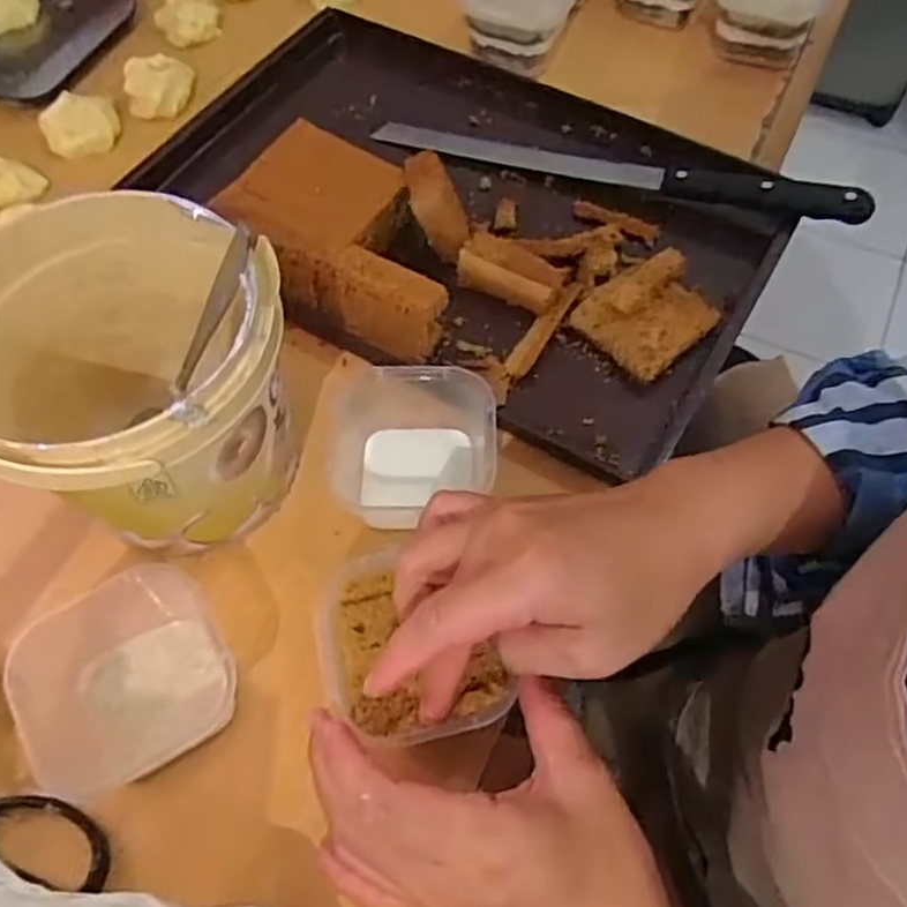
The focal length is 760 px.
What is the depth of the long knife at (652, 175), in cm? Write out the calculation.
Opposite edges: (370, 137), (874, 207)
Actual size parallel to the image plane ≈ 31.6 cm
Size in the image = √((874 - 370)² + (207 - 137)²) = 509 px
Depth = focal length × actual size / size in the image = 760 × 31.6 / 509 = 47.2 cm
